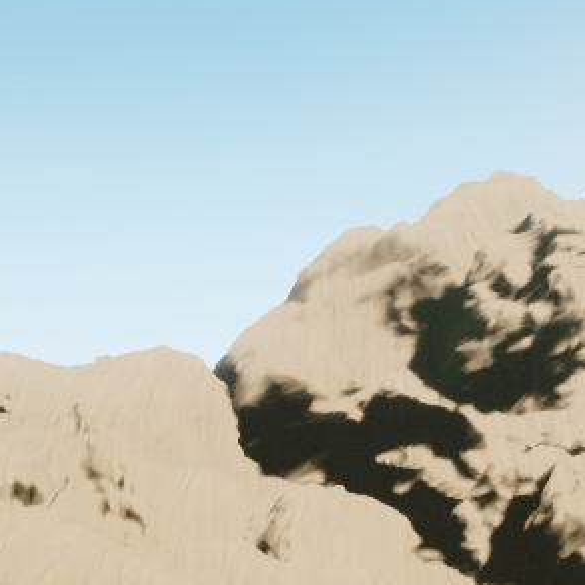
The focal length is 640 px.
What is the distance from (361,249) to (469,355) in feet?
68.2

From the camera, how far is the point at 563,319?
201 feet

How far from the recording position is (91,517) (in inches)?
1932

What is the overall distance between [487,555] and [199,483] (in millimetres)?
25980

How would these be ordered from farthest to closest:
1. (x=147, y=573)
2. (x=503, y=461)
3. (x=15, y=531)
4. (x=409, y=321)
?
(x=409, y=321) > (x=503, y=461) > (x=15, y=531) > (x=147, y=573)

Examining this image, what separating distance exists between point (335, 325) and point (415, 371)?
1036 centimetres

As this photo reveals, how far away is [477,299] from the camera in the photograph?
66.0 metres

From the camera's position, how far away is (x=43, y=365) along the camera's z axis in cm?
6392

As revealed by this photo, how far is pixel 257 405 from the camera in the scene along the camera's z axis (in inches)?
2709

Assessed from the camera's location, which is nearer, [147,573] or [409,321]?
[147,573]

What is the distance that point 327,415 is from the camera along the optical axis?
219 feet

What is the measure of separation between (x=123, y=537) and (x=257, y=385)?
82.5ft

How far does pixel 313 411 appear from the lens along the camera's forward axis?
6678 centimetres

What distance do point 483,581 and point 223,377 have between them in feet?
114

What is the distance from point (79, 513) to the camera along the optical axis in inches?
1916

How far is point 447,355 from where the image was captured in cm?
6553

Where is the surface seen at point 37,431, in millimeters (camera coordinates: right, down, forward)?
(-23284, 12545, 54547)

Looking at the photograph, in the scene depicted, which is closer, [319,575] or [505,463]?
[319,575]

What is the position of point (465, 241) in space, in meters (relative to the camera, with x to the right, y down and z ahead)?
(17.20, -4.39, 73.45)

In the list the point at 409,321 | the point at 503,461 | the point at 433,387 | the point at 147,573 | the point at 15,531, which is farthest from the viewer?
the point at 409,321

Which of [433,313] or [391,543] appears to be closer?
[391,543]

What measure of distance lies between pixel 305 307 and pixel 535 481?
30551 millimetres

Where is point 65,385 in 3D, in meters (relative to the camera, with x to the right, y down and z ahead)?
(-22.77, 9.21, 61.14)
